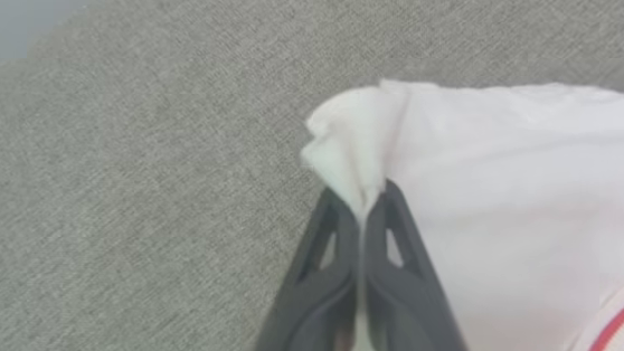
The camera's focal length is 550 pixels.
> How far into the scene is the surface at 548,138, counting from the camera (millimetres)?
It's 170 mm away.
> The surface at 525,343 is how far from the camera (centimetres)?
16.2 cm.
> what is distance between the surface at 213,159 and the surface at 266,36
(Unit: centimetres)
About 5.6 cm apart.
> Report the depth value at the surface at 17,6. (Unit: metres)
0.375 m.
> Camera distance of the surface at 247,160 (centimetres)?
I'd say 20.2 cm.
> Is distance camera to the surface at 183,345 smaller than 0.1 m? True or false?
false
